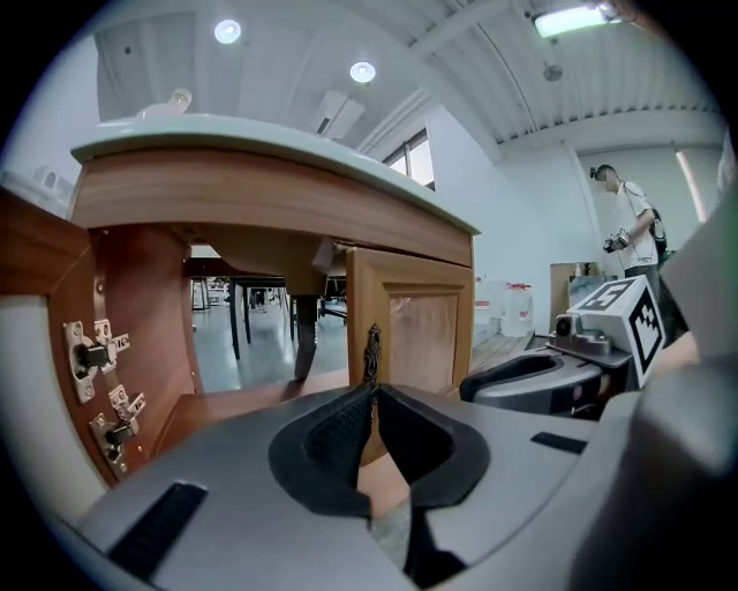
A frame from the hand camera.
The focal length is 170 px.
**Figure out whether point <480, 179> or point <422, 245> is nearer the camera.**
point <422, 245>

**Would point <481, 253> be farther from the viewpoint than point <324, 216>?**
Yes.

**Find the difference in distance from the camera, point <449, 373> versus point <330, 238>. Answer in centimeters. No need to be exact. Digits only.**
14

